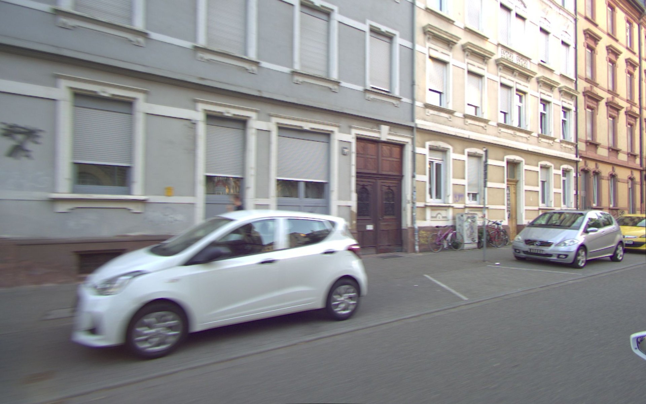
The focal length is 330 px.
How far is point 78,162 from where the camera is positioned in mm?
7167

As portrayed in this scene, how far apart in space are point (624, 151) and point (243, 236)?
29029mm

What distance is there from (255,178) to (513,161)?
13358 millimetres

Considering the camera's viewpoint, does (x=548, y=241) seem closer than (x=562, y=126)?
Yes

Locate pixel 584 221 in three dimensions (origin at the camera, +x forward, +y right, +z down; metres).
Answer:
(9.95, 7.79, 0.50)

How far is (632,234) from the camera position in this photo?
1250cm

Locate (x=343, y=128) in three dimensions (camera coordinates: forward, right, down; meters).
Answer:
(10.35, 0.55, -2.27)

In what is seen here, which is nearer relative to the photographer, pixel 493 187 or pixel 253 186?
pixel 253 186

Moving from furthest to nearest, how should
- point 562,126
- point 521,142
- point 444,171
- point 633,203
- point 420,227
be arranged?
point 633,203 → point 562,126 → point 521,142 → point 444,171 → point 420,227

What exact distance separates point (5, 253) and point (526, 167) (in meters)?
19.0

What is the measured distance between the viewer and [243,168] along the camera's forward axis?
880 cm

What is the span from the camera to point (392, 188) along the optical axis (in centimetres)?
1190

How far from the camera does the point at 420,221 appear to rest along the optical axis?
1221cm

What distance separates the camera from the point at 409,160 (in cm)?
1193

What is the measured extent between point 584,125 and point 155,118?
23996 millimetres

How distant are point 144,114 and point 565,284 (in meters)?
9.78

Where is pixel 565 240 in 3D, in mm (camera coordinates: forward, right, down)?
(9180, 6641, 960)

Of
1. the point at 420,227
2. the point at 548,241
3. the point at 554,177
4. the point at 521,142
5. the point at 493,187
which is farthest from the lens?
the point at 554,177

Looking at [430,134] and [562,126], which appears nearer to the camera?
[430,134]

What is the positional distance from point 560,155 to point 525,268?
12.6 m

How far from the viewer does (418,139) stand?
1223cm

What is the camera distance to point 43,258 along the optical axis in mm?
6427

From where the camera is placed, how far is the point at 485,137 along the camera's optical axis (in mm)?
14210
